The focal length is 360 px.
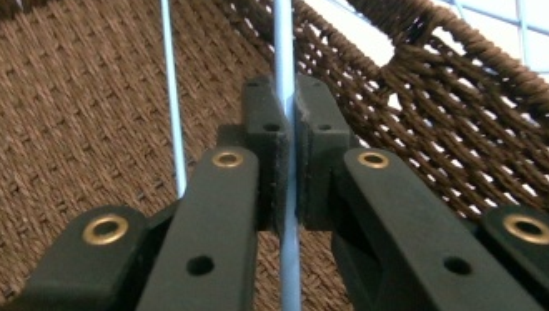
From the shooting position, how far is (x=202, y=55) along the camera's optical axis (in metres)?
0.262

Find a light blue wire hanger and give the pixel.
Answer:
(281, 14)

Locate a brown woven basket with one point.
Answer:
(29, 105)

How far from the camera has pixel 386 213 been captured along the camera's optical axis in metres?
0.065

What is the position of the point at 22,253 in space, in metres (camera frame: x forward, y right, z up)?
(0.183, -0.132, -0.051)

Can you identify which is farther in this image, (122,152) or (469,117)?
(122,152)

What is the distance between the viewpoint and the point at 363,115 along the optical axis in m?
0.230

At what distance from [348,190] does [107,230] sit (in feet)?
0.159

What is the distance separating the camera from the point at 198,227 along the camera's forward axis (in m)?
0.061

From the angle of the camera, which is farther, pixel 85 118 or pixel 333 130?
pixel 85 118

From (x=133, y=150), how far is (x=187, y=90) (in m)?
0.056

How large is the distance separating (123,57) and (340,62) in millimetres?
149

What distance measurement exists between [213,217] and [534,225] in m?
0.056

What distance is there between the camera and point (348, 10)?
1.054 ft

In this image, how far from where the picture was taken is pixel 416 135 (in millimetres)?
209

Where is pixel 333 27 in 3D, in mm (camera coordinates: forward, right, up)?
(219, 36, 79)

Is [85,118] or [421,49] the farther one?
[85,118]

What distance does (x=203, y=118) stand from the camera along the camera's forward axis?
0.787ft

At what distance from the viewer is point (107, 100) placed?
0.229 meters
